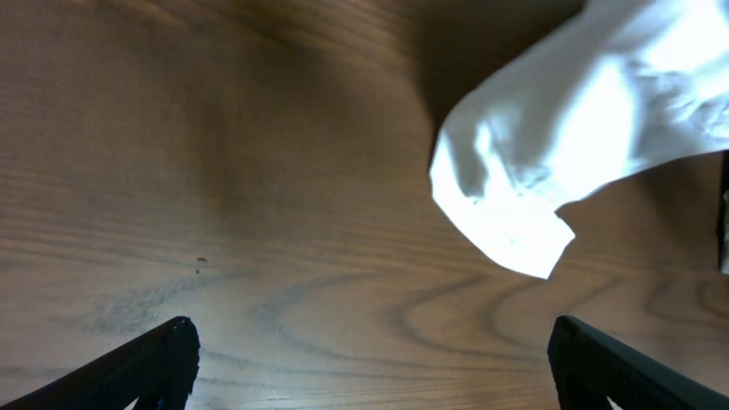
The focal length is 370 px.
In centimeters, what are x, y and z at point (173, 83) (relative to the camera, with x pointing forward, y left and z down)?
(27.3, 14.4, -9.1)

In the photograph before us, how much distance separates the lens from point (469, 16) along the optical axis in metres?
0.369

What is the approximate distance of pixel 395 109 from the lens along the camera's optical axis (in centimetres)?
33.5

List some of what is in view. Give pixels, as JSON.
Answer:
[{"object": "T-shirt", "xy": [570, 125]}]

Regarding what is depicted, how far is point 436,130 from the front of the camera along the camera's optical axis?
349 mm

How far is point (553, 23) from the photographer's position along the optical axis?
408 mm

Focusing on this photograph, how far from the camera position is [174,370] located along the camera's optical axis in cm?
8.6

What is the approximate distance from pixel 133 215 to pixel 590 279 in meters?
0.445

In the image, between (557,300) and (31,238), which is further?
(557,300)

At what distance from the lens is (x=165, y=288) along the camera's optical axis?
264mm

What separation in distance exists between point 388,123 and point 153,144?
0.189 m

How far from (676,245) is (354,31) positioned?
0.469 m

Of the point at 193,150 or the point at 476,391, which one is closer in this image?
the point at 193,150

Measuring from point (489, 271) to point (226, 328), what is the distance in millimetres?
242

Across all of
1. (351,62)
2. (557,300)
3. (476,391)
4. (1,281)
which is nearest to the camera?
(1,281)

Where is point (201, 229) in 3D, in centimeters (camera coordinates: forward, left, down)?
(27.4, 12.3, 1.8)

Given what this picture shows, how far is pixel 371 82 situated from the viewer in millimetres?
328

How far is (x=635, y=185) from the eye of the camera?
0.440m
